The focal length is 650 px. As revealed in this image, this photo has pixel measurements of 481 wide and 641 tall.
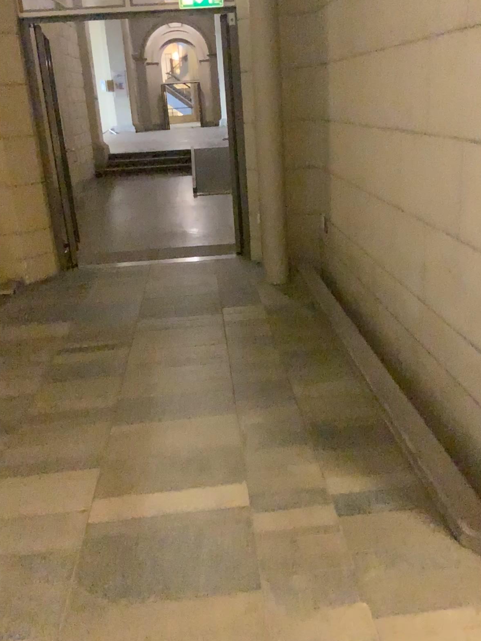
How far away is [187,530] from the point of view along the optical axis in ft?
7.65

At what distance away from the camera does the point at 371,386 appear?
10.8 feet

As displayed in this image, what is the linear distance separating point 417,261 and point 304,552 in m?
1.59

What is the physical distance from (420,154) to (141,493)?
6.36 ft

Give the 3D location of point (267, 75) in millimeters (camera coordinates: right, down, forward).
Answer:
(198, -1805, 4708)

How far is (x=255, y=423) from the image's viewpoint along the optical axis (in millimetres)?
3045

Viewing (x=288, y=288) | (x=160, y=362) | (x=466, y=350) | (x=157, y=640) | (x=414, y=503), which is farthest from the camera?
(x=288, y=288)

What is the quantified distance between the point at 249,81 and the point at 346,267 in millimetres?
1556

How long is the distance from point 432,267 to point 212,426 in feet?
4.11

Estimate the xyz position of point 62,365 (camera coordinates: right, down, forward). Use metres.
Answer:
(-1.04, 0.26, 3.82)

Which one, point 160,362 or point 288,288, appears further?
point 288,288

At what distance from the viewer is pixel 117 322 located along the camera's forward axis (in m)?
4.46

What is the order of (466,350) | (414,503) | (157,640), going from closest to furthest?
(157,640), (414,503), (466,350)

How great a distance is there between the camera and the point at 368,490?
2482mm

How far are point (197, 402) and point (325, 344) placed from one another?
1.01 metres

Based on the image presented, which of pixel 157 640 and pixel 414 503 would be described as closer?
pixel 157 640

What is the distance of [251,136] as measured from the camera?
15.9 feet

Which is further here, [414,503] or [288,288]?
[288,288]

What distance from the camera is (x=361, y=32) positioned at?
364cm

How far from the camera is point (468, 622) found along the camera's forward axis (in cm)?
185

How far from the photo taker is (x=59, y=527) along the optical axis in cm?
239

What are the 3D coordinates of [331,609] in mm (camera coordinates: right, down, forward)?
(267, 847, 1930)

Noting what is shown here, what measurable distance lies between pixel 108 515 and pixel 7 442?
0.84 metres
